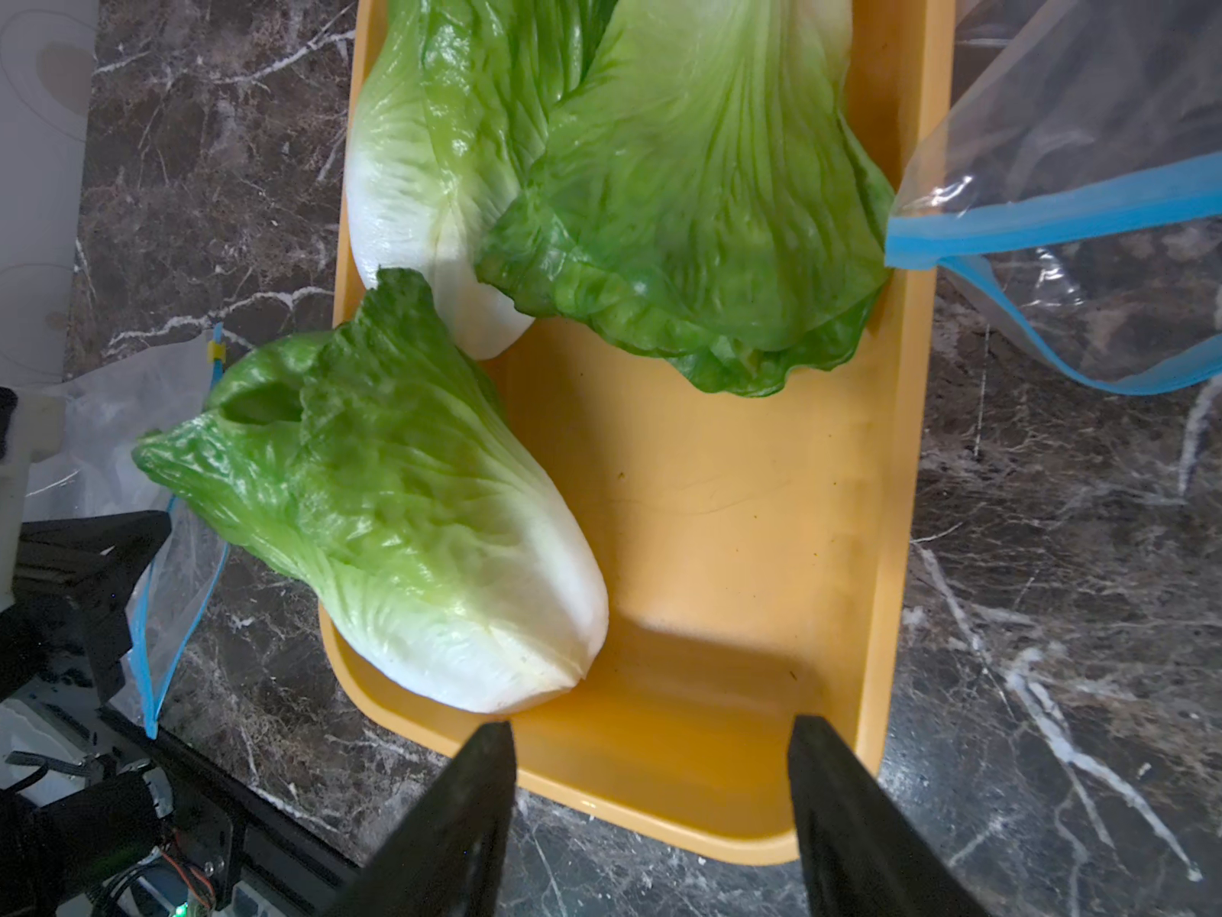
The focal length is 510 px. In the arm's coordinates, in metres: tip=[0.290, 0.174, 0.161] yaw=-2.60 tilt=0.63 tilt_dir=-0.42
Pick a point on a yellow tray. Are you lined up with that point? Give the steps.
Yellow tray: at (741, 507)
Spot straight below the gripper: (778, 589)
Offset right in the picture ≈ -0.016 m
Offset up in the picture ≈ 0.034 m
Picture right, in the arm's axes = (cos(yaw), sin(yaw)) = (cos(-2.60), sin(-2.60)) = (-0.857, -0.516)
Picture up, in the arm's axes = (-sin(yaw), cos(yaw)) = (0.516, -0.857)
Move = offset right × picture right + offset up × picture up = -0.016 × (-0.857, -0.516) + 0.034 × (0.516, -0.857) = (0.031, -0.021) m
Target = tip + move = (0.290, 0.174) + (0.031, -0.021) = (0.321, 0.153) m
Distance to move = √(0.031² + (-0.021)²) = 0.037 m
Lined up (within 0.02 m)? 0.037 ≥ 0.02, so no
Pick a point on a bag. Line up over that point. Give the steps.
Bag: at (1144, 192)
Spot straight below the gripper: (778, 589)
Offset right in the picture ≈ 0.092 m
Offset up in the picture ≈ 0.105 m
Picture right, in the arm's axes = (cos(yaw), sin(yaw)) = (cos(-2.60), sin(-2.60)) = (-0.857, -0.516)
Picture up, in the arm's axes = (-sin(yaw), cos(yaw)) = (0.516, -0.857)
Move = offset right × picture right + offset up × picture up = 0.092 × (-0.857, -0.516) + 0.105 × (0.516, -0.857) = (-0.025, -0.137) m
Target = tip + move = (0.290, 0.174) + (-0.025, -0.137) = (0.265, 0.037) m
Distance to move = √((-0.025)² + (-0.137)²) = 0.139 m
Lined up before moving (within 0.02 m)? 0.139 ≥ 0.02, so no
